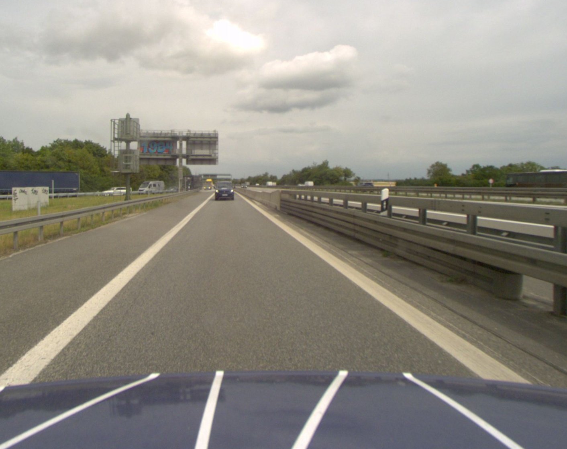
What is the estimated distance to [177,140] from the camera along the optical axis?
200 ft

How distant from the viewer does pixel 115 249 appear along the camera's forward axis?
901cm

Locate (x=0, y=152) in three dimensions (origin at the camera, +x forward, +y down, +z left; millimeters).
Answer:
(60742, -13421, 54387)

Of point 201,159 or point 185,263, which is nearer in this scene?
point 185,263

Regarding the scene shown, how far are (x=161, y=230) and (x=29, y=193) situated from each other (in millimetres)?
22051

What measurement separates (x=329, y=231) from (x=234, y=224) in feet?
15.2

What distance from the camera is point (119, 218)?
56.4 ft

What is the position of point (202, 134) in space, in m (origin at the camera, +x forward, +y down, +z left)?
(62.82, -16.08, 14.95)

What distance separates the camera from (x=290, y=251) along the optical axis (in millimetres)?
9020

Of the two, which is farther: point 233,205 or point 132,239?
point 233,205

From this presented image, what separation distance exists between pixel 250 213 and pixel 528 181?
154 feet

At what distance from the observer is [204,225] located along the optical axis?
14.3 meters

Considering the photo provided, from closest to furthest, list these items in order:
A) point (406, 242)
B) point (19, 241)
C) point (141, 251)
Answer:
point (406, 242) < point (141, 251) < point (19, 241)

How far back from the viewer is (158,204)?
25583 mm

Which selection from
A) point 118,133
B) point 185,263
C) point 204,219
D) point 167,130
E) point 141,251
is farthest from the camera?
point 167,130

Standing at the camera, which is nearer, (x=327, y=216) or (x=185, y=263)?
(x=185, y=263)

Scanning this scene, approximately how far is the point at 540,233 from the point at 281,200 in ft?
50.9

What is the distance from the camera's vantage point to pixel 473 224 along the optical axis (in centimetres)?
550

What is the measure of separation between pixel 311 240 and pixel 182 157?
179ft

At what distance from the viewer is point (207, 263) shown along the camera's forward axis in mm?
7508

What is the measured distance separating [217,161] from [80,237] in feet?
178

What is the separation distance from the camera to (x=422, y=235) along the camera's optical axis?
6.93 m

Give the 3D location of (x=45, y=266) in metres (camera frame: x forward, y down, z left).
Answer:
(7.03, 0.92, 5.02)
